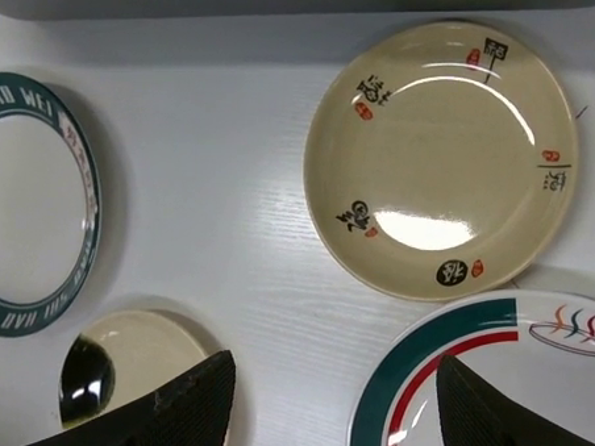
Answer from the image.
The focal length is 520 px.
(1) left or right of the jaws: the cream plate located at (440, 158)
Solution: I'd say right.
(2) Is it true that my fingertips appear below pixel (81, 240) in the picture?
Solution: Yes.
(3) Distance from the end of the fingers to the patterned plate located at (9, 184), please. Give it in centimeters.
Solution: Around 39.7 centimeters to the patterned plate located at (9, 184).
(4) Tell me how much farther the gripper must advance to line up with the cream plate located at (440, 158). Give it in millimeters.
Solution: Estimated 170 millimeters.
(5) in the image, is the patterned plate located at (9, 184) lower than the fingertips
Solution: No.
